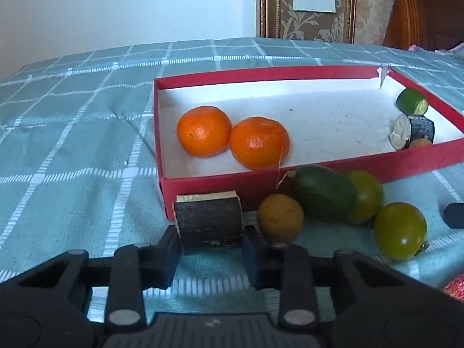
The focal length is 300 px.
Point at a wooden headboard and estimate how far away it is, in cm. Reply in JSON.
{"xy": [435, 13], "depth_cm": 94.8}
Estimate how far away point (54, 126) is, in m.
0.31
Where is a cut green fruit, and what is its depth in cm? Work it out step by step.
Location: (325, 193)
Edge pixels: (312, 217), (327, 168)
Apparent span = √((327 − 312)² + (217 − 168)²) = 51 px
Actual span ≈ 2.9 cm
Depth = focal length × actual span / apparent span = 300 × 2.9 / 51 = 17.1 cm
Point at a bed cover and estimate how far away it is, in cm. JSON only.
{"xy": [45, 168], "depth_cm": 24.1}
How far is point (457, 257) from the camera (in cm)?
13.8
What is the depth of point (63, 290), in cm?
6.8
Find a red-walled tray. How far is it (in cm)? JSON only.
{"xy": [357, 96], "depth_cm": 34.6}
